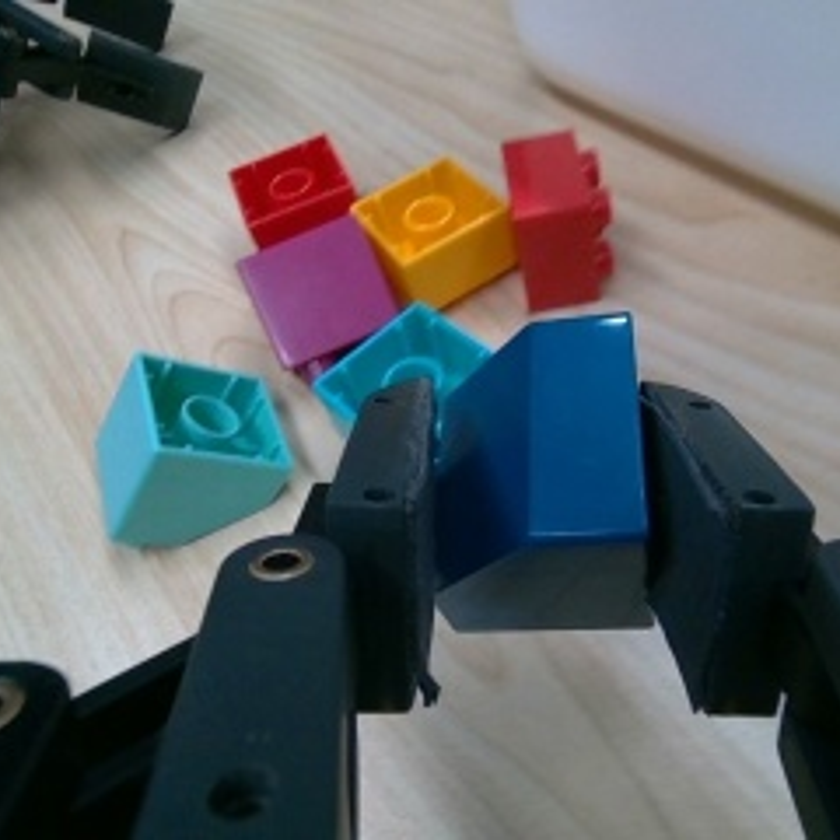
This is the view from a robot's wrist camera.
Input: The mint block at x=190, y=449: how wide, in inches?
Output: 1.7
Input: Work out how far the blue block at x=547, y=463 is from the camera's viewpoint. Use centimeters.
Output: 8.8
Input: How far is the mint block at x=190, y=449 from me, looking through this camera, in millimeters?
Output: 155
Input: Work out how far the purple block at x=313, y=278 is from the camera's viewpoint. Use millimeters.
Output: 183
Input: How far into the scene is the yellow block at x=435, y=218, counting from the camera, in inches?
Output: 8.0
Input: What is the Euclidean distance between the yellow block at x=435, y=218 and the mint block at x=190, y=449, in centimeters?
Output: 9.0
